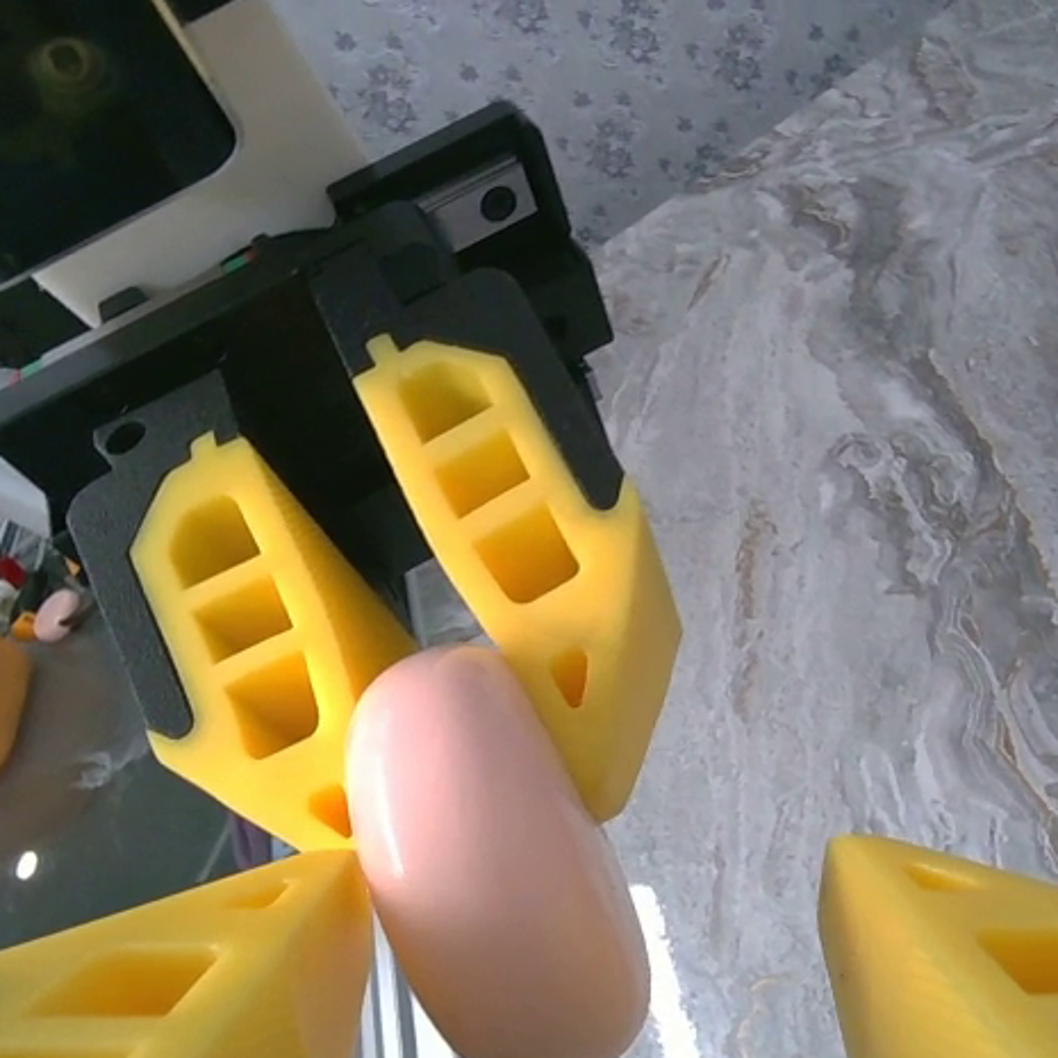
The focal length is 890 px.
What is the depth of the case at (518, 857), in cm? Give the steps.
Physical size ≈ 2.3 cm
Endpoints: (384, 925), (595, 819)
Size in the image = √((595 - 384)² + (925 - 819)²) = 236 px
Depth = focal length · physical size / size in the image = 890 · 2.3 / 236 = 8.7 cm
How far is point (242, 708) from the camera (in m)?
0.11
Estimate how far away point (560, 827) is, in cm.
8.7
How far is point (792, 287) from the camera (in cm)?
55.2
